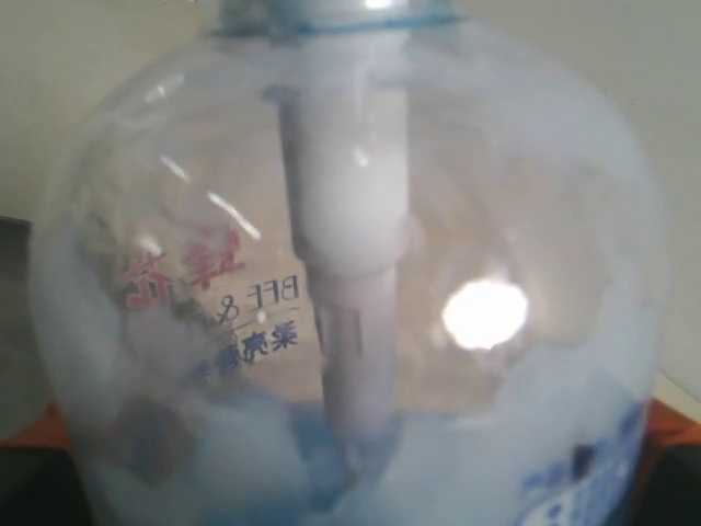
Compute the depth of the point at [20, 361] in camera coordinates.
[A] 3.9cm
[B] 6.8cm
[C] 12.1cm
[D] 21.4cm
D
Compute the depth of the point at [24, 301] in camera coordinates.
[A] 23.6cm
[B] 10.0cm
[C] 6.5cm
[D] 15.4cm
A
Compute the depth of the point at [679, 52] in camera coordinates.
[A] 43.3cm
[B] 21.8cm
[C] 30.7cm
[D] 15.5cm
C
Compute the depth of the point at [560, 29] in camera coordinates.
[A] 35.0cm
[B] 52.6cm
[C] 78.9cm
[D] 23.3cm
A
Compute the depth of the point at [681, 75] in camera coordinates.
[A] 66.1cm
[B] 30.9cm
B
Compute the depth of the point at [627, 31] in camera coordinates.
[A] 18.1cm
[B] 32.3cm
B
